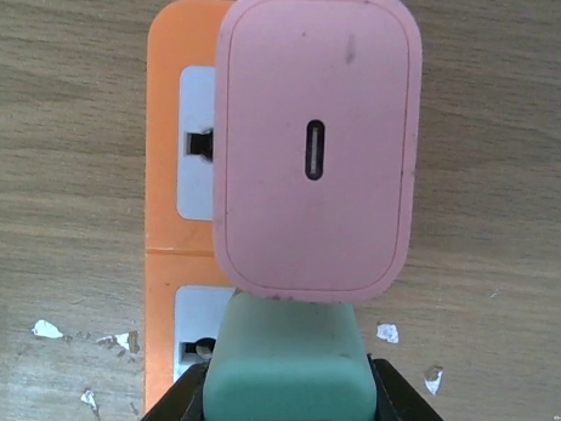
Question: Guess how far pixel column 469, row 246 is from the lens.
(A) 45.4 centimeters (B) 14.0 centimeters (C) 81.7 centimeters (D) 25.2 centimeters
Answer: (B) 14.0 centimeters

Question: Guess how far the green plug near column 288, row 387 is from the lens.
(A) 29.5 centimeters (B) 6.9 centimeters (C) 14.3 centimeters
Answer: (B) 6.9 centimeters

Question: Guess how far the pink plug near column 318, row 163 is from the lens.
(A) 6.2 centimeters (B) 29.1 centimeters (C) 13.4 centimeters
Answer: (A) 6.2 centimeters

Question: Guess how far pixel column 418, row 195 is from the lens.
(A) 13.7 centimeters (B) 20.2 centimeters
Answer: (A) 13.7 centimeters

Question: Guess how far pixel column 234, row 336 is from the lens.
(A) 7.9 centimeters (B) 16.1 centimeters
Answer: (A) 7.9 centimeters

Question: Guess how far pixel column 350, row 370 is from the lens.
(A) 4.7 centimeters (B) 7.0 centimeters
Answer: (B) 7.0 centimeters

